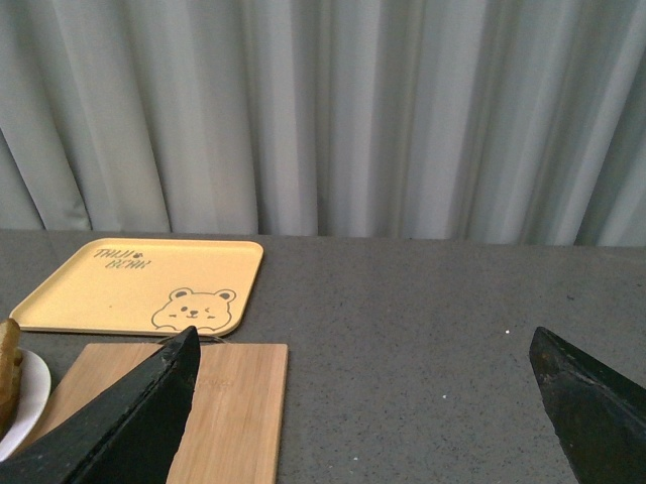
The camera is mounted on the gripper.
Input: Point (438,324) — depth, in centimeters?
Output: That's 52 cm.
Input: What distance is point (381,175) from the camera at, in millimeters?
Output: The camera is 698 mm from point (381,175).
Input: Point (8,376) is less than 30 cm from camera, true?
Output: No
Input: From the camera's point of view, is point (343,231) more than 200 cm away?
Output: No
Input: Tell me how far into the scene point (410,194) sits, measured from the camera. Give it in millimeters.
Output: It's about 728 mm away.
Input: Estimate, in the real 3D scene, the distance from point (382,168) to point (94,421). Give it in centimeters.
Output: Just about 66 cm.
